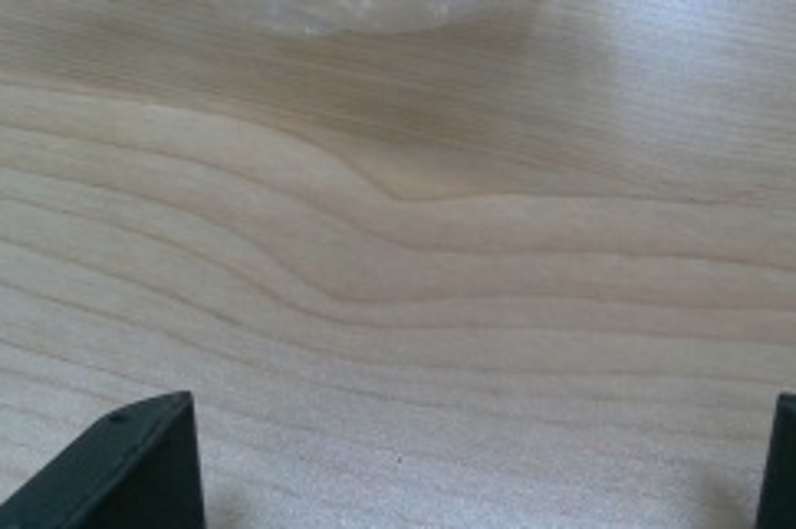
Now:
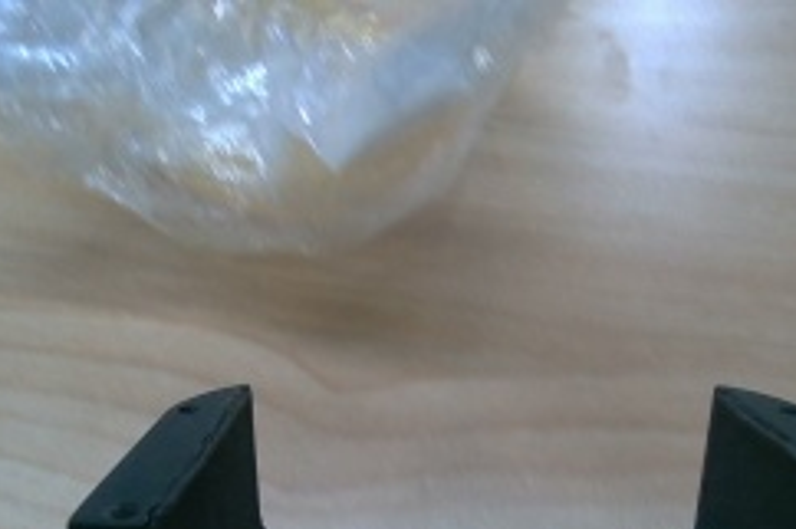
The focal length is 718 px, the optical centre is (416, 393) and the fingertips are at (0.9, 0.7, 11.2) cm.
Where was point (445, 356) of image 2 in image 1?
[522, 172]
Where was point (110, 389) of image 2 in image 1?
[130, 176]
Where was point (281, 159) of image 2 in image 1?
out of view
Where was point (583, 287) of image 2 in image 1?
[679, 111]
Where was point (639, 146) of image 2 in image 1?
out of view
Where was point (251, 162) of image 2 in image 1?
out of view
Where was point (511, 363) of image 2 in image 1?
[596, 183]
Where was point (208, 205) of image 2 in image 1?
out of view
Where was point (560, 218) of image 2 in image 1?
[653, 35]
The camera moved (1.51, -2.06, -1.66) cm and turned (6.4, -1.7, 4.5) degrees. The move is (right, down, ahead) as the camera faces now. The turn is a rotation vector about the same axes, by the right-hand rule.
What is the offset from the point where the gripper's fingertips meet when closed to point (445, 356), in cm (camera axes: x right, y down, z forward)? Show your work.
Match in image 1: (522, 172)
Lens distortion: small
Without the rotation = (522, 172) rotated by (-6.4, 1.7, -4.5) degrees = (526, 248)
Parallax in y = 248 - 356 = -108 px
Pixels from centre = 248 - 393 = -145 px
Depth = (focal length × move down - pixels from centre × move ahead) / parallax = (718 × (-2.06) - (-145) × (-1.66)) / (-108) = (-1479.08 - 240.7) / (-108) = -1719.78 / (-108) = 15.9 cm
Right of the camera = (x - centre x) × depth / focal length = (445 - 416) × 15.9 / 718 = 0.6 cm
Down from the camera = (y - centre y) × depth / focal length = (356 - 393) × 15.9 / 718 = -0.8 cm
From the fingertips = (right, down, depth) - fingertips = (0.6, -0.8, 15.9) - (0.9, 0.7, 11.2) = (-0.3, -1.5, 4.7) cm
Between the fingers? no
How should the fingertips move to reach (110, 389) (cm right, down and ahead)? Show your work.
Match in image 1: (130, 176)
Lens distortion: small
Without the rotation = (130, 176) rotated by (-6.4, 1.7, -4.5) degrees = (149, 284)
Parallax in y = 284 - 389 = -105 px
Pixels from centre = 284 - 393 = -109 px
Depth = (focal length × move down - pixels from centre × move ahead) / parallax = (718 × (-2.06) - (-109) × (-1.66)) / (-105) = (-1479.08 - 180.94) / (-105) = -1660.02 / (-105) = 15.8 cm
Right of the camera = (x - centre x) × depth / focal length = (110 - 416) × 15.8 / 718 = -6.7 cm
Down from the camera = (y - centre y) × depth / focal length = (389 - 393) × 15.8 / 718 = -0.1 cm
From the fingertips = (right, down, depth) - fingertips = (-6.7, -0.1, 15.8) - (0.9, 0.7, 11.2) = (-7.6, -0.8, 4.6) cm
Between the fingers? no
